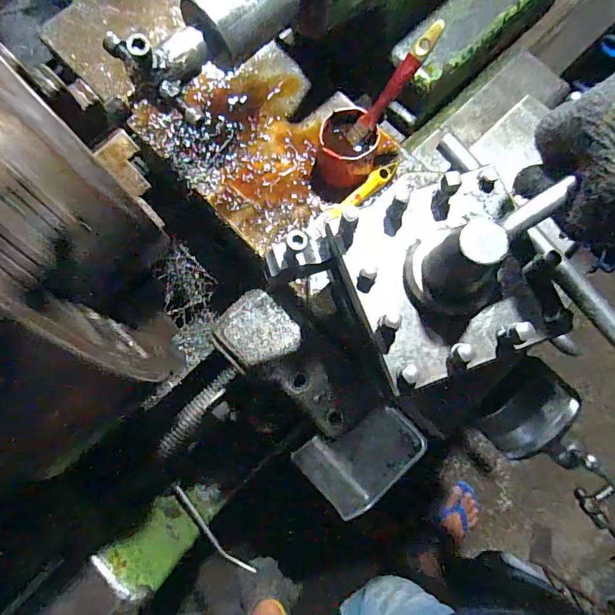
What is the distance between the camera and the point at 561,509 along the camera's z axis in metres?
1.27

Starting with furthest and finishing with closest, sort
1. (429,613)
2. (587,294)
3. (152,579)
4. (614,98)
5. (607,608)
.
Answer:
(607,608) > (429,613) > (152,579) > (587,294) > (614,98)

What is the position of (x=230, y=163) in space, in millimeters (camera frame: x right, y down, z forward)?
(-90, -169, 514)

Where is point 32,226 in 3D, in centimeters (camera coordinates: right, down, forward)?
(-16.1, -4.7, 25.6)

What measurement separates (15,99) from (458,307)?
0.31 m

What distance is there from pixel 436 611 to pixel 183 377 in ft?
1.61

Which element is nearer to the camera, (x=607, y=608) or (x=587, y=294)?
(x=587, y=294)

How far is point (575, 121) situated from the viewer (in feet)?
0.77

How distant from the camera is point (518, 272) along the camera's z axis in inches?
12.61

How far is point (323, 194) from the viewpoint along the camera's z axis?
0.51m

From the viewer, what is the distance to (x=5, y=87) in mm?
262

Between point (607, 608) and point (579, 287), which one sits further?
point (607, 608)

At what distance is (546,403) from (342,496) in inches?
10.05

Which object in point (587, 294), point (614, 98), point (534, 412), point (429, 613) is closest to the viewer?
point (614, 98)

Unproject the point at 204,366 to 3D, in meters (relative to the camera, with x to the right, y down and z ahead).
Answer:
(-0.162, 0.093, 0.686)

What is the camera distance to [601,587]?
3.579 ft

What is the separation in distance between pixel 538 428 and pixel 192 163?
484mm

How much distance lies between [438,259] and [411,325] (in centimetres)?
5.0

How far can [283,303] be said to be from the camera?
1.725 ft

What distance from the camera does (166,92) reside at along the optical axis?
379 mm

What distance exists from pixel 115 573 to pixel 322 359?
357mm

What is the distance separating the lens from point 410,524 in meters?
1.21

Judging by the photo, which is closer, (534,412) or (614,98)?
(614,98)
